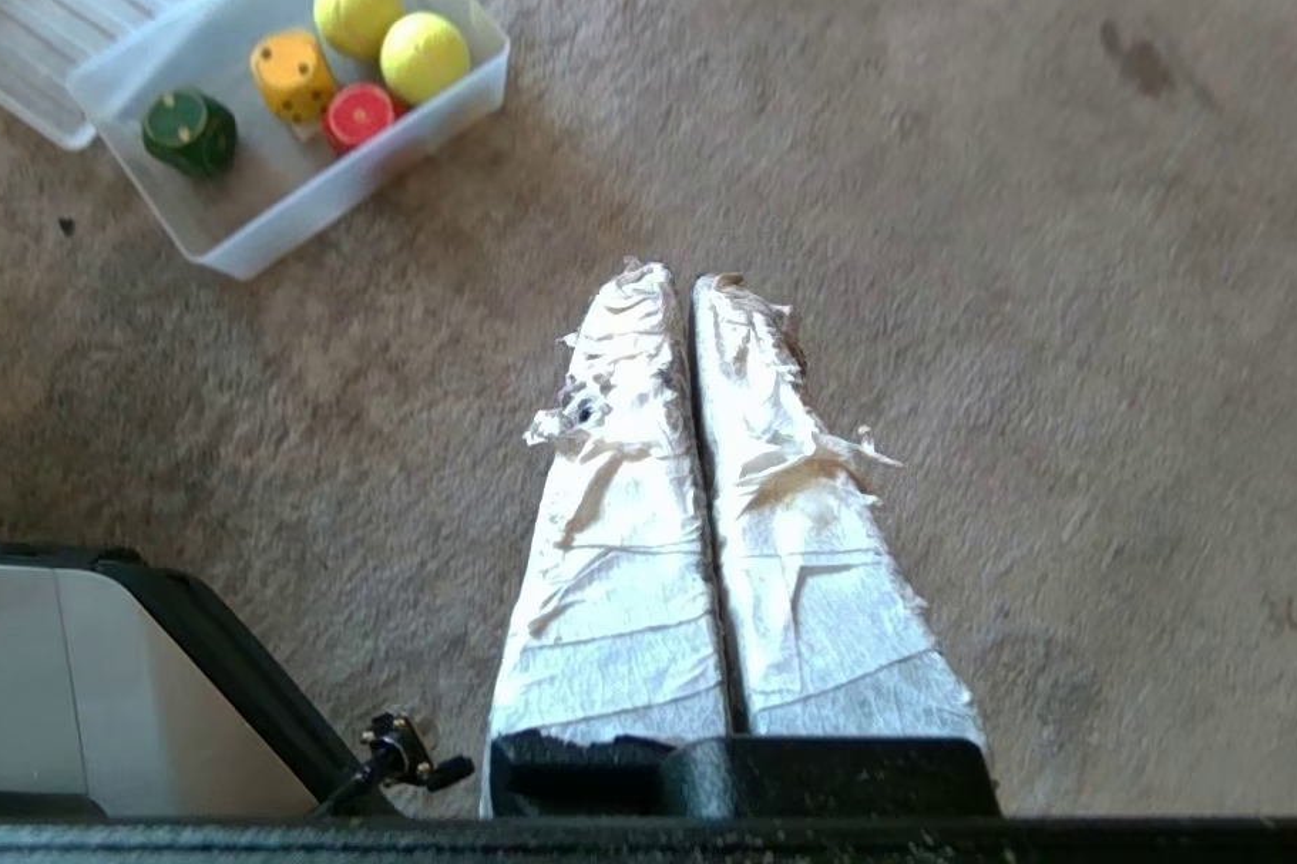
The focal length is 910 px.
### How wide is the die seen at 292,76 from the gripper's point of view, in centimetres?
5.2 cm

